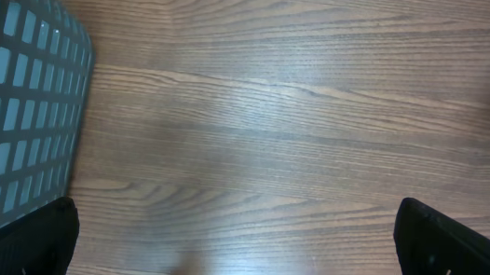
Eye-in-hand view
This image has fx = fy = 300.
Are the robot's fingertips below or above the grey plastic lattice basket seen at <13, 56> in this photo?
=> The robot's fingertips appear below the grey plastic lattice basket seen at <13, 56> in the photo.
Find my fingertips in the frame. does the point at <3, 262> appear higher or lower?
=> The point at <3, 262> is lower in the frame.
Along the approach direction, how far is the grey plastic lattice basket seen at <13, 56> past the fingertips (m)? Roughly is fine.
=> Roughly 0.15 metres ahead of the tips.
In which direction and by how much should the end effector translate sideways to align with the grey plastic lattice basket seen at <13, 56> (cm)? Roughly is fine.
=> About 17 centimetres to the left.
